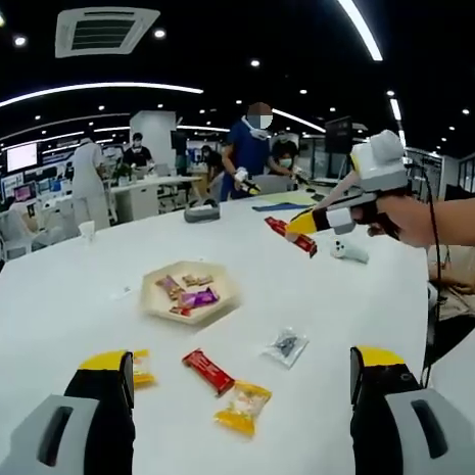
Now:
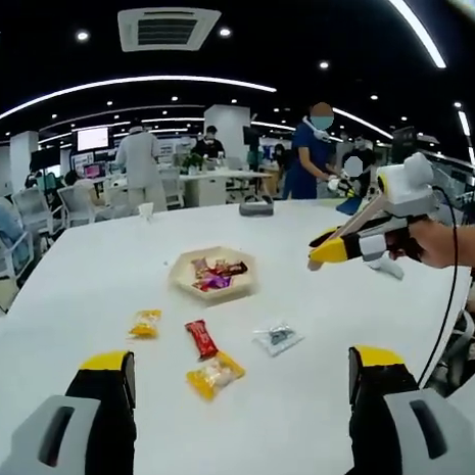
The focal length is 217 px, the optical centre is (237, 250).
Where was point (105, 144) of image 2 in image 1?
[34, 162]
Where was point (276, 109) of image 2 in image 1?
[202, 111]
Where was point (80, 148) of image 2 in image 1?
[10, 169]
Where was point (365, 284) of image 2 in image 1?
[338, 275]
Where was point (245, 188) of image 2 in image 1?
[175, 194]
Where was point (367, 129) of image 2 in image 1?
[294, 123]
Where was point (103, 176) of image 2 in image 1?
[34, 197]
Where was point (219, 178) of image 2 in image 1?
[149, 186]
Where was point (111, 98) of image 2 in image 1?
[40, 112]
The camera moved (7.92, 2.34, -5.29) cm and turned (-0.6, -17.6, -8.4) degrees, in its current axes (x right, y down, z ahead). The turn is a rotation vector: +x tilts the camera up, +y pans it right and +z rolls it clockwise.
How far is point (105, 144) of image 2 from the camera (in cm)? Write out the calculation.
Same point in image 1: (34, 162)
Lens distortion: too large to triangulate
Depth ≈ 223.2 cm
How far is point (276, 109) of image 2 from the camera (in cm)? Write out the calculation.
Same point in image 1: (202, 111)
Lens distortion: too large to triangulate
Depth ≈ 523.1 cm
